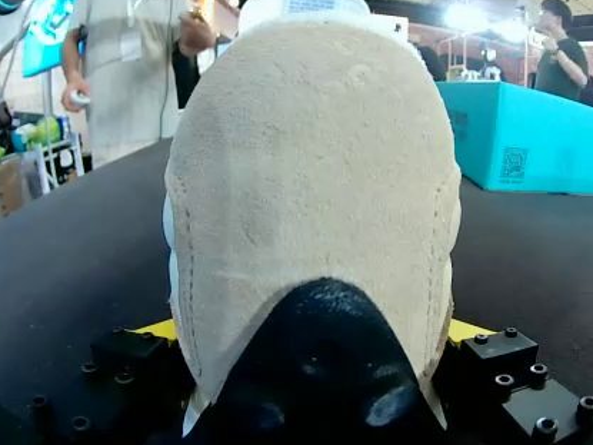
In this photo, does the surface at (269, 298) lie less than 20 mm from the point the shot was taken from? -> Nope
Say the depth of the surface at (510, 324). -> 128 mm
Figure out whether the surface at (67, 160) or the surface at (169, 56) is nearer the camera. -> The surface at (169, 56)
